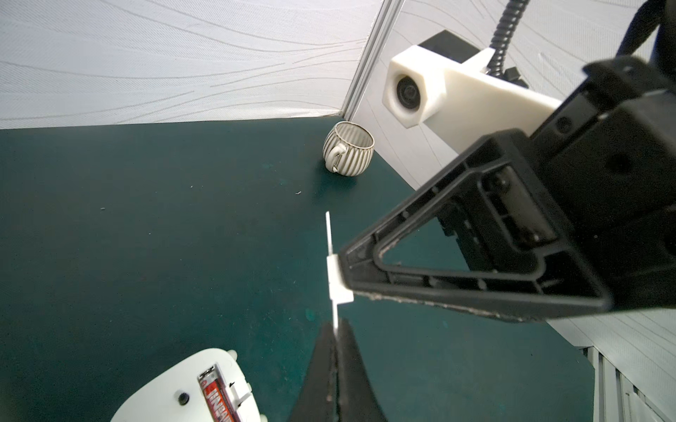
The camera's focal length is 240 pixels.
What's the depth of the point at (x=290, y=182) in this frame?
Around 0.427 m

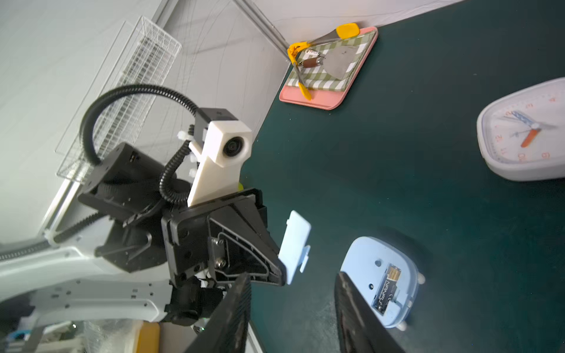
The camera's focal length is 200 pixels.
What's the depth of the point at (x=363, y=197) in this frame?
Around 0.362 m

